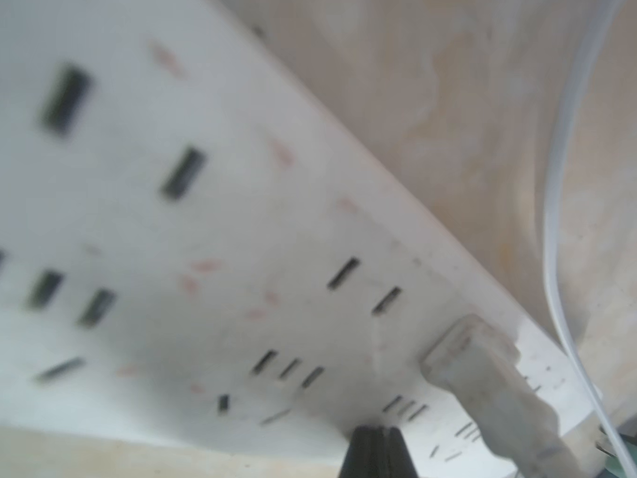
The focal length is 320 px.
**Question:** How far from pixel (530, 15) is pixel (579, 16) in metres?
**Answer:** 0.014 metres

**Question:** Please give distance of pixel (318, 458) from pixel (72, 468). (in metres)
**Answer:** 0.071 metres

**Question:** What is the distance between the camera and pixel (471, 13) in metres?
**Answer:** 0.061 metres

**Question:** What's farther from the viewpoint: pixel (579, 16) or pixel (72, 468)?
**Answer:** Pixel (72, 468)

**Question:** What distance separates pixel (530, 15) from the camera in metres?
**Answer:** 0.062 metres

